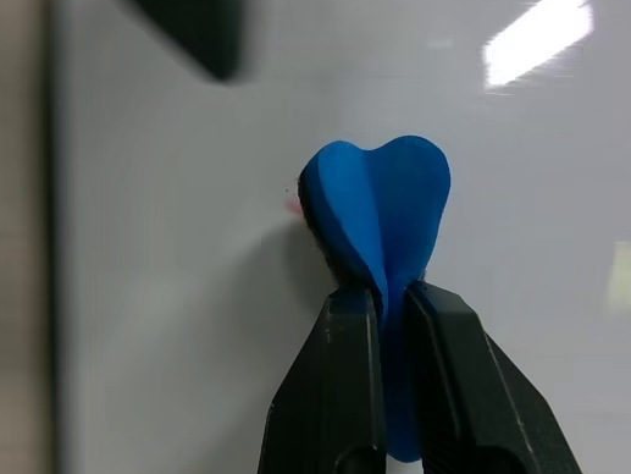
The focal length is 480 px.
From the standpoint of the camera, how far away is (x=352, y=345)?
71mm

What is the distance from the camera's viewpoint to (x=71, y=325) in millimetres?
121

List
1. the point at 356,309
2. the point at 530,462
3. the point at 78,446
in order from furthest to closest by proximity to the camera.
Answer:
the point at 78,446 > the point at 356,309 > the point at 530,462

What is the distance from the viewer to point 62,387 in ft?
0.39

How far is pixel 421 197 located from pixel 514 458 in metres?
0.06

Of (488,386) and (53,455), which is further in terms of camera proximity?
(53,455)

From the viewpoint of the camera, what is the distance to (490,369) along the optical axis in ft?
0.22

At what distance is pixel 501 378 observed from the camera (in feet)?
0.22

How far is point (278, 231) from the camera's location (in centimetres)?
12.3

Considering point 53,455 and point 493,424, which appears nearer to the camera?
point 493,424

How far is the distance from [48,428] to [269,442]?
0.08 meters

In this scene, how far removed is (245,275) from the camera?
12.0cm

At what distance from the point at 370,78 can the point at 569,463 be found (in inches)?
4.08

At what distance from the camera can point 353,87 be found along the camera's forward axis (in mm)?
130

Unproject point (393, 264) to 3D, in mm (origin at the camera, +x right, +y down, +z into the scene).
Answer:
(17, 6, 101)

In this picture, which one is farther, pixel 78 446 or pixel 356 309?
pixel 78 446

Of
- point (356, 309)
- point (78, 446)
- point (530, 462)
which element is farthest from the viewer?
point (78, 446)

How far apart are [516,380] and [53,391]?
0.354 ft

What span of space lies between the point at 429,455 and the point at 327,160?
2.39 inches

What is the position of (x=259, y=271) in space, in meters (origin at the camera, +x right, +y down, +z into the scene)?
(-0.014, 0.009, 0.120)

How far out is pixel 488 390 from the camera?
0.06m

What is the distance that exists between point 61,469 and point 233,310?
5.5cm

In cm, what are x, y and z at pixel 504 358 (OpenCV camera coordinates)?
(2.8, 1.8, 7.0)
